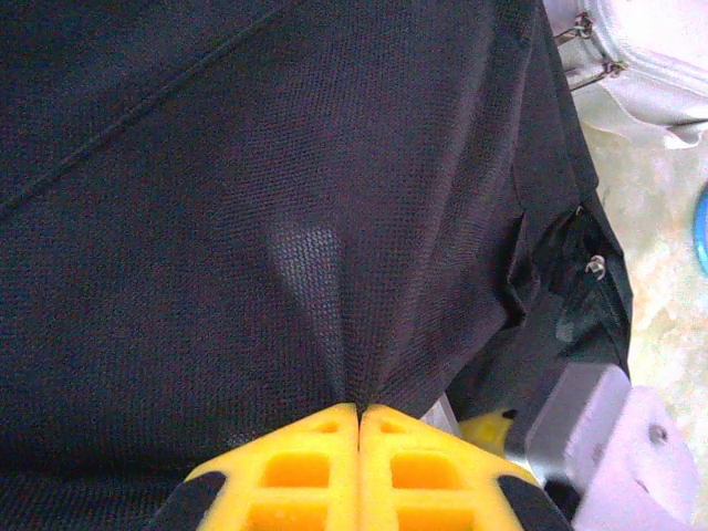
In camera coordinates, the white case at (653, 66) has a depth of 0.24 m.
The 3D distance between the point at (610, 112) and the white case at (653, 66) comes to 0.05 m.
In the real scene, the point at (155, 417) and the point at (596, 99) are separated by 0.31 m, point to point.
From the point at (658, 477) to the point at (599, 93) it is 0.24 m.
